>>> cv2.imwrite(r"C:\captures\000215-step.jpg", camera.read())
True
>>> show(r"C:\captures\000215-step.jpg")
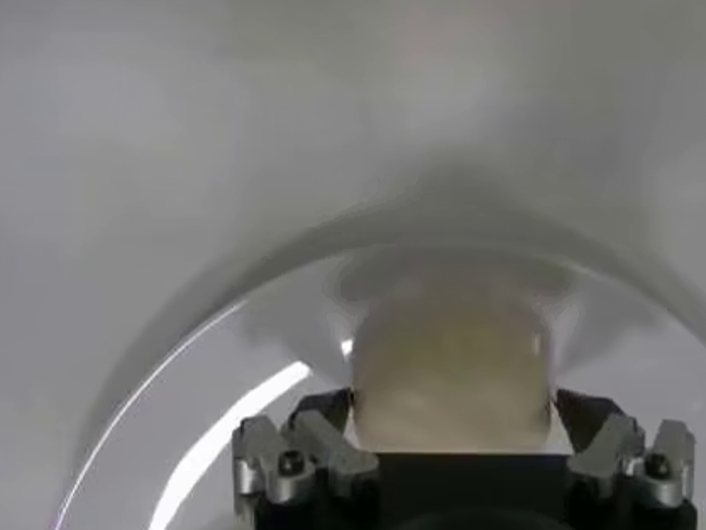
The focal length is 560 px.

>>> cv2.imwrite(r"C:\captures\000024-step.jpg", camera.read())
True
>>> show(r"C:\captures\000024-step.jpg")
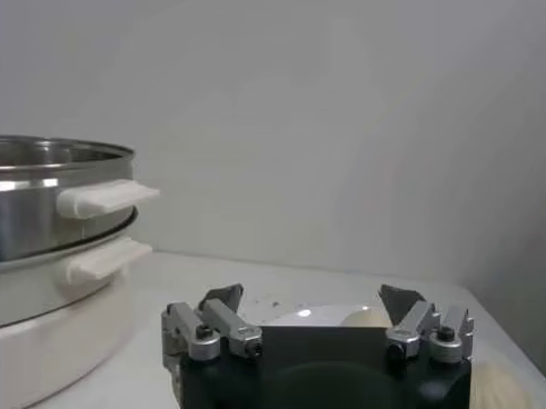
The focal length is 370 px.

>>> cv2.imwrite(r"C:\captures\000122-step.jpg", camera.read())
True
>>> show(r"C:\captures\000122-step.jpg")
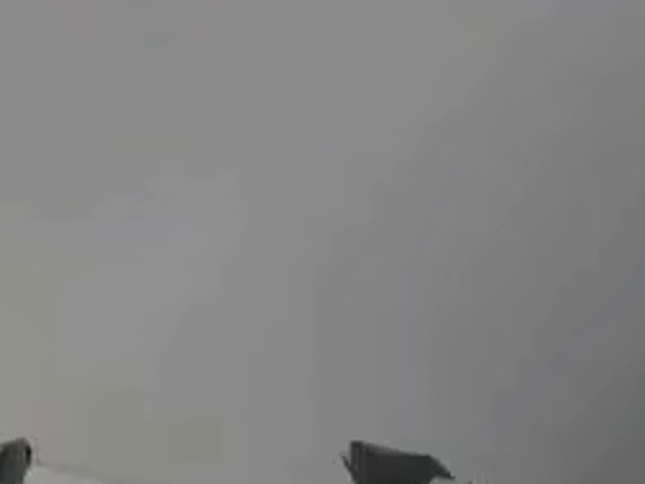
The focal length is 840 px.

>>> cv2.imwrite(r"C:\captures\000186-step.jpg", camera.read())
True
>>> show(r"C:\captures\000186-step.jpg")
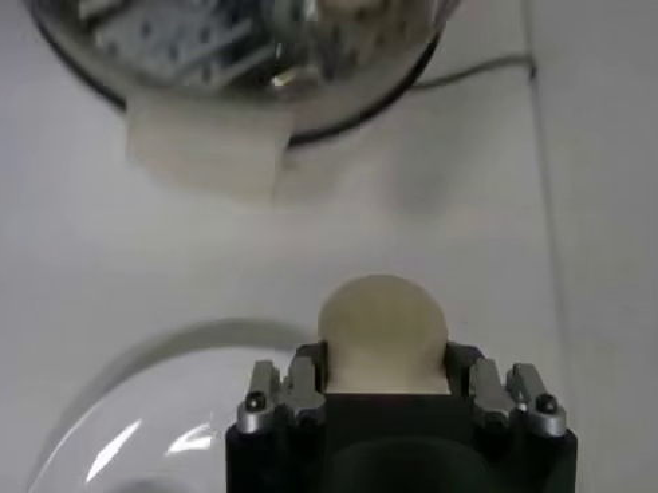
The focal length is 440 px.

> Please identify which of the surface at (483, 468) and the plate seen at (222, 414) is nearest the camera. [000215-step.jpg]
the surface at (483, 468)
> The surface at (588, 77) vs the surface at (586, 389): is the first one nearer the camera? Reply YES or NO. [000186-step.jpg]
NO
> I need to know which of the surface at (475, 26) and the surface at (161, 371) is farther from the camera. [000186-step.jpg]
the surface at (475, 26)
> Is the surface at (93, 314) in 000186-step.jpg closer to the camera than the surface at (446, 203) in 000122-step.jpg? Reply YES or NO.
YES
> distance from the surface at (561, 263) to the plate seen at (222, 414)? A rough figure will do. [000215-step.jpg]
around 6 in
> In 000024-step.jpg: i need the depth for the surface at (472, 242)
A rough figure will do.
around 24 in
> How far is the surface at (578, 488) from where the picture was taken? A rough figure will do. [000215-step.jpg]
around 6 in
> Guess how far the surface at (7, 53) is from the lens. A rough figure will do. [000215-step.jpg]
around 10 in
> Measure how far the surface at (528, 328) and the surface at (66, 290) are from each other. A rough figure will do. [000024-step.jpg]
around 28 in
